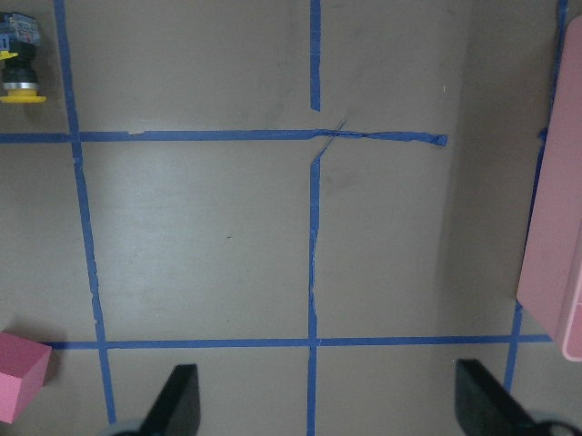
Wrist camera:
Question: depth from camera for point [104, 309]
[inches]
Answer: About 18.8 inches.

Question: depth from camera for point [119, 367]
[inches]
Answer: About 19.6 inches.

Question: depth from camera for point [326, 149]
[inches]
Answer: About 17.1 inches.

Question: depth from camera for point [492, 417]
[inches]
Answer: About 4.6 inches.

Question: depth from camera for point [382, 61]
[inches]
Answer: About 16.2 inches.

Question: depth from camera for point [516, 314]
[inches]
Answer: About 19.1 inches.

